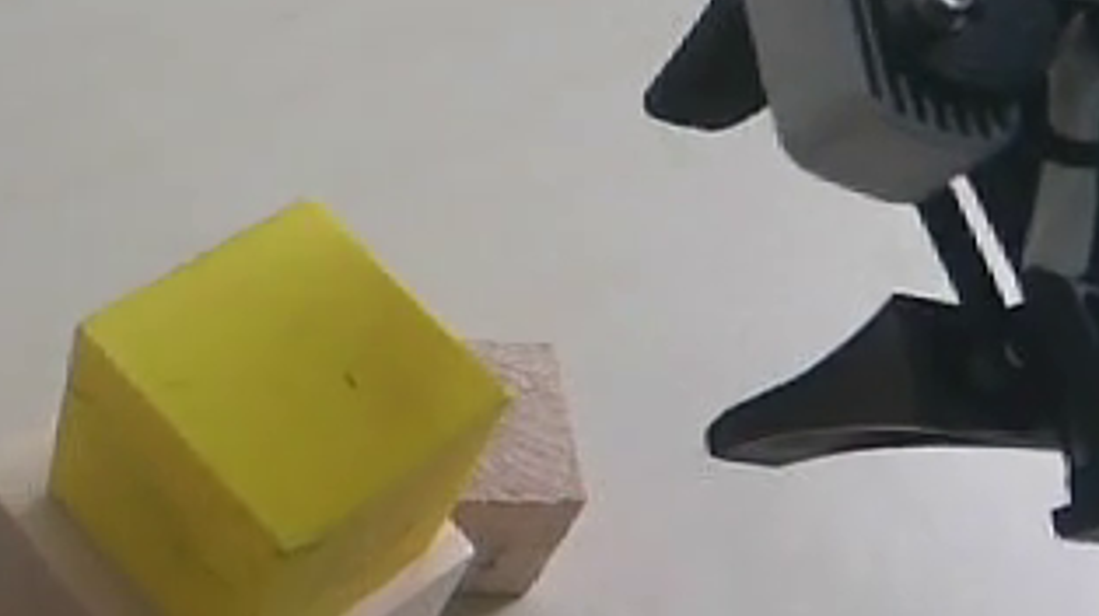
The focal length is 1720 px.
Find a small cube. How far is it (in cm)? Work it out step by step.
Location: (523, 498)
Edge pixels: (519, 344), (519, 593)
Size in the image = 593 − 344 = 249 px
Real size ≈ 6.7 cm
Distance = focal length × real size ÷ size in the image = 1720 × 6.7 ÷ 249 = 46.3 cm
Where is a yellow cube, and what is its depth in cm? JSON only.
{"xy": [274, 421], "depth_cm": 31.4}
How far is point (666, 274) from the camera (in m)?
0.547
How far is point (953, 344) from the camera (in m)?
0.283
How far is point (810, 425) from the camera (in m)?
0.299
